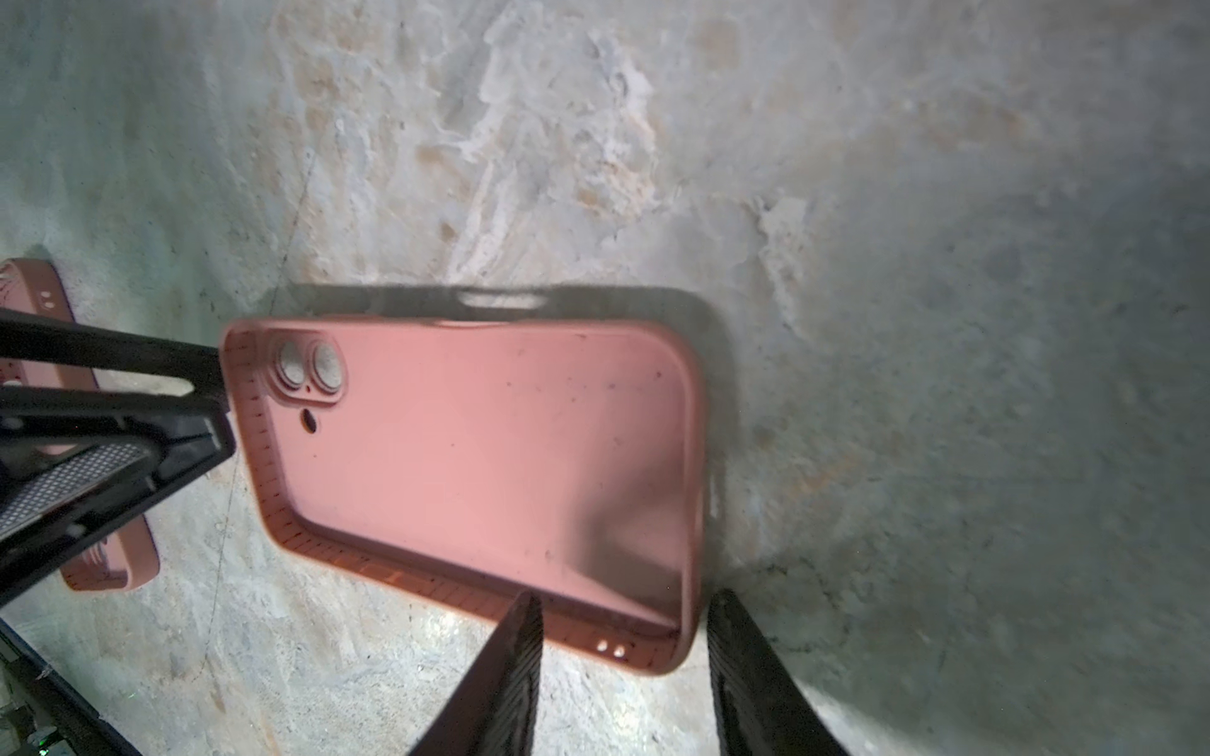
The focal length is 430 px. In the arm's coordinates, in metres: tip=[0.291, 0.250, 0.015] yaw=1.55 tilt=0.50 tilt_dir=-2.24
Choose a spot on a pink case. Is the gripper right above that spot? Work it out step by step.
Pink case: pixel (493, 465)
Where the gripper would land: (631, 590)
Error right in the picture ≈ -0.038 m
Error up in the picture ≈ 0.024 m
Picture right, in the arm's axes = (cos(yaw), sin(yaw)) = (cos(1.55), sin(1.55)) = (0.021, 1.000)
Picture up, in the arm's axes = (-sin(yaw), cos(yaw)) = (-1.000, 0.021)
Move = error right * picture right + error up * picture up = -0.038 * (0.021, 1.000) + 0.024 * (-1.000, 0.021) = (-0.025, -0.037) m
Goal = tip + move = (0.291, 0.250) + (-0.025, -0.037) = (0.266, 0.213) m
Length of the move = sqrt((-0.025)^2 + (-0.037)^2) = 0.045 m
Lined up (within 0.02 m)? 0.045 >= 0.02, so no
